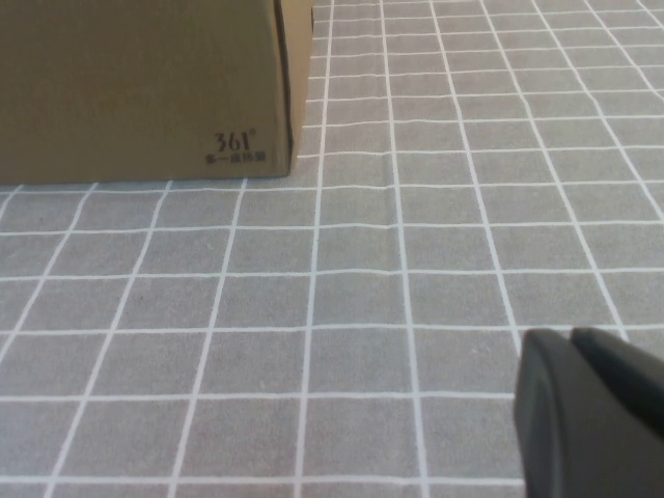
Range to the surface at column 115, row 58? I need it in cm.
Answer: About 35.8 cm.
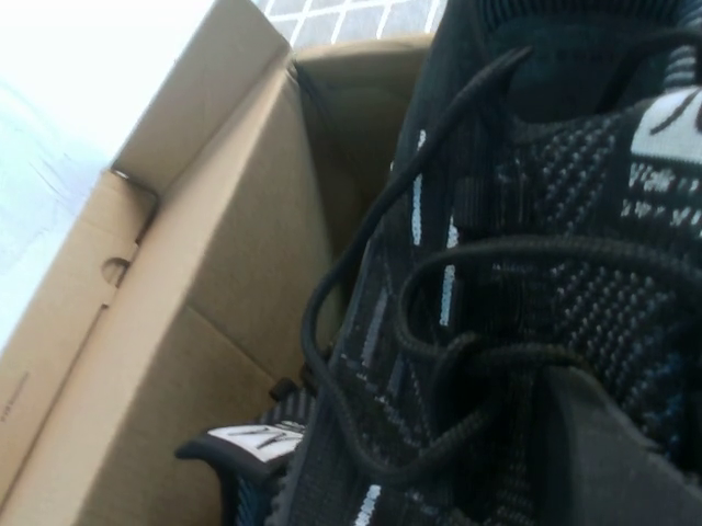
Range to the surface at column 262, row 225? I need it in cm.
Answer: About 28.3 cm.
